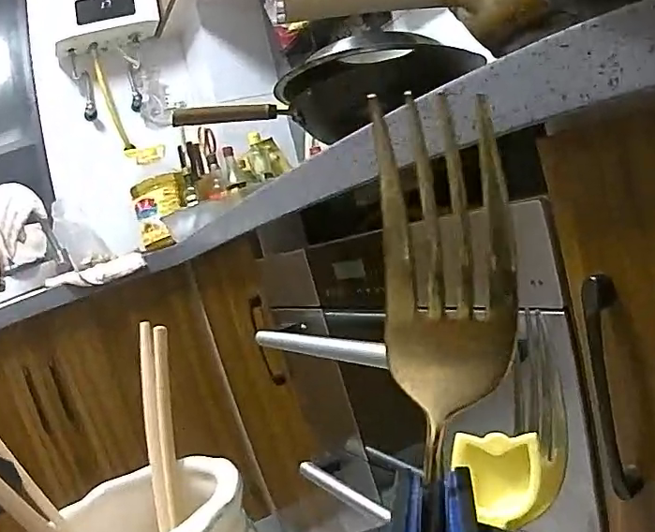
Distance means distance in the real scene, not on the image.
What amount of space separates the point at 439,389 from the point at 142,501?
134 millimetres

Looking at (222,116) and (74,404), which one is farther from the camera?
(74,404)

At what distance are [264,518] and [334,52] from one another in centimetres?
105.8

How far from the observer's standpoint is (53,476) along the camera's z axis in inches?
44.16

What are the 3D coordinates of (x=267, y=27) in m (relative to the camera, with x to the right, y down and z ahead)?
(-0.209, -0.749, 1.709)

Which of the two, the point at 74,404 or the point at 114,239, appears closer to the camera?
the point at 74,404

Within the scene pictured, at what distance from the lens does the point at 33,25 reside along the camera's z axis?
1.779m

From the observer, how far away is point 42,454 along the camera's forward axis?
1.116 metres

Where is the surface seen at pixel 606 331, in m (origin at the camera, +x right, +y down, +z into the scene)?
(0.169, 0.037, 0.322)

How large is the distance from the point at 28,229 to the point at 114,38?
653 millimetres

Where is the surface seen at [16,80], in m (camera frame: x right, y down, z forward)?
(-1.112, -0.679, 1.760)

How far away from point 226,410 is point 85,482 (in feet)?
1.232

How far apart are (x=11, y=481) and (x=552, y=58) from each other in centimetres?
30.7

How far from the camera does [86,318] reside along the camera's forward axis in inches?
46.82

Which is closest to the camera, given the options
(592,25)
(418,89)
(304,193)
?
(592,25)

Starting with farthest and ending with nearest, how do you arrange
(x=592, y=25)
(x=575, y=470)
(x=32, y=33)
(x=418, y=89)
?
(x=32, y=33)
(x=418, y=89)
(x=575, y=470)
(x=592, y=25)

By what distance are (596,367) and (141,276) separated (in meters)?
1.099

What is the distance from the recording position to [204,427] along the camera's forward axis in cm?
128.2

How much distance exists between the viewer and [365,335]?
60.9 centimetres

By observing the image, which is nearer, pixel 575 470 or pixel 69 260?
pixel 575 470

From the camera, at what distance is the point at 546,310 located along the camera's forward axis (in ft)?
1.198

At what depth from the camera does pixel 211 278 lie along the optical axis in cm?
117.4

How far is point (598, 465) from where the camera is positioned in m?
0.355
